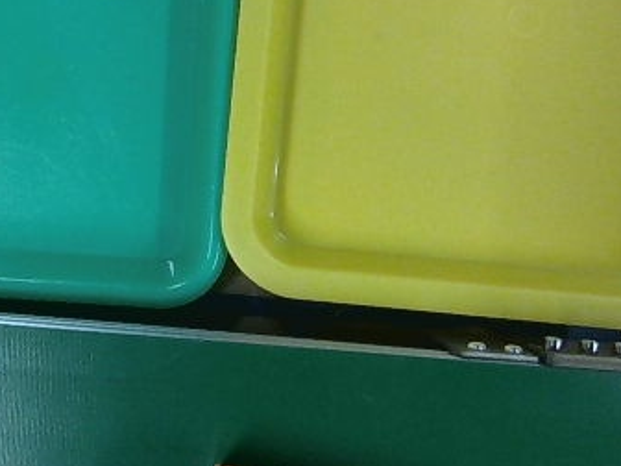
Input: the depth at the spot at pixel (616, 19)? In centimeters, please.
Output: Approx. 42.1cm.
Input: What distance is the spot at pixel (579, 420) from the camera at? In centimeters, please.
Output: Approx. 35.5cm.
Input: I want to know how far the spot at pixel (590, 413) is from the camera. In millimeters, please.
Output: Approx. 355mm.
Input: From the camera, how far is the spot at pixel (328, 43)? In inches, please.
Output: Approx. 16.1in.
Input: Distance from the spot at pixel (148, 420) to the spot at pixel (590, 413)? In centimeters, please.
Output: Approx. 17.7cm.
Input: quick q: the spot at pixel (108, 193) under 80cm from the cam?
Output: Yes.
